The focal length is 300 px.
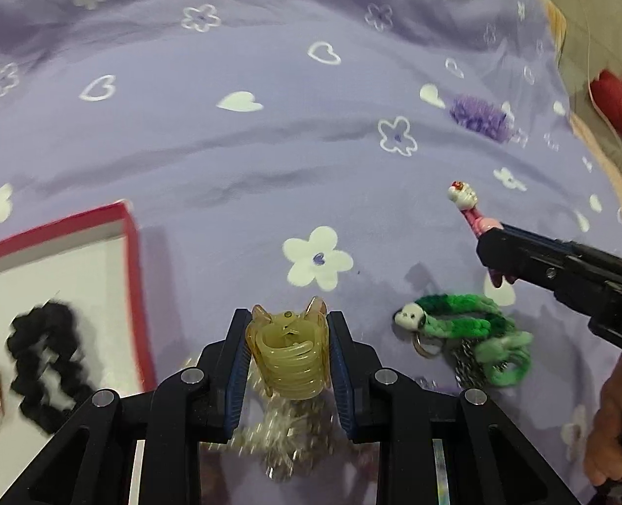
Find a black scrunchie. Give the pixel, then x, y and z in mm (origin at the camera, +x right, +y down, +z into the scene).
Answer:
[46, 361], at (-151, 66, 117)

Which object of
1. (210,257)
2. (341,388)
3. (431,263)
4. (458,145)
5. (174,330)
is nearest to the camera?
(341,388)

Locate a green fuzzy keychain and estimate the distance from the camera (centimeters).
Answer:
(465,327), 16.7 centimeters

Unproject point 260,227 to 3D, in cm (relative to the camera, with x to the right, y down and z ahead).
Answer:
(-3.2, -1.5, 18.8)

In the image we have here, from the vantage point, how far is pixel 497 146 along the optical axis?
0.933ft

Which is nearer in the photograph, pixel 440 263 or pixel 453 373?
pixel 453 373

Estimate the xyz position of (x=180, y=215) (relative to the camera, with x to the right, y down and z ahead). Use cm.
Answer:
(-8.5, -2.4, 18.3)

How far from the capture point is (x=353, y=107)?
0.258 meters

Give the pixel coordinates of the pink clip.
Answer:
(466, 199)

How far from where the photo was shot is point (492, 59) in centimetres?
39.4

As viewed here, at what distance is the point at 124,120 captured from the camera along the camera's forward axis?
0.650 ft

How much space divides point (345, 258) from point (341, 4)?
0.353 metres

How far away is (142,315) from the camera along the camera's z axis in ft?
0.468

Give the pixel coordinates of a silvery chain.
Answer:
(287,440)

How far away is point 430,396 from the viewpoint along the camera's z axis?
75mm

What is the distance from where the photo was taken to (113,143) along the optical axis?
191 mm

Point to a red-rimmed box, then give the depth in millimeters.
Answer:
(132, 263), 147 millimeters

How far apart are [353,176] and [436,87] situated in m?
0.235

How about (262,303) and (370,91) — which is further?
(370,91)

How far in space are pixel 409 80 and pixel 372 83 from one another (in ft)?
0.217

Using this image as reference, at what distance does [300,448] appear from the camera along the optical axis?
129 mm

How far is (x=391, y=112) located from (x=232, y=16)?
0.213 meters
